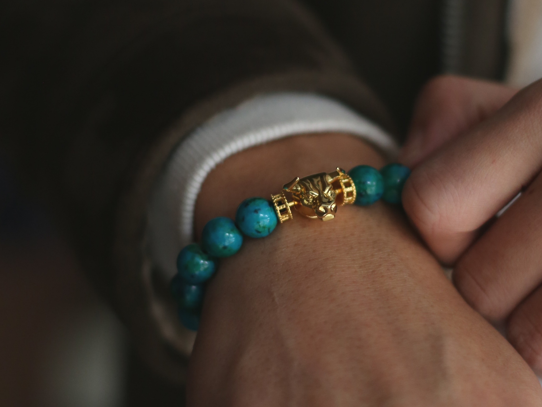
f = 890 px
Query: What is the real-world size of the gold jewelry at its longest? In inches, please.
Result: Measured along its longest side, the gold jewelry is about 0.9 inches.
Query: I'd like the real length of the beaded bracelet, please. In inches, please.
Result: Physically, the beaded bracelet is about 2.8 inches in length.
